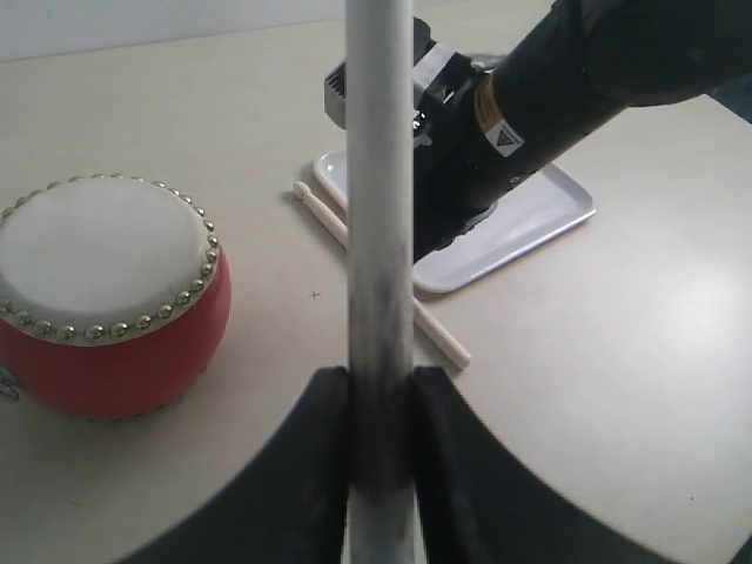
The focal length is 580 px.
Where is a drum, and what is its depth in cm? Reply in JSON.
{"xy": [115, 273], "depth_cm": 31.0}
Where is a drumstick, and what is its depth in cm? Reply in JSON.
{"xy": [427, 322], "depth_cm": 46.1}
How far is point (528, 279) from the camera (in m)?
0.523
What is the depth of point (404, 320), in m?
0.108
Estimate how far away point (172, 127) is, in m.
0.566
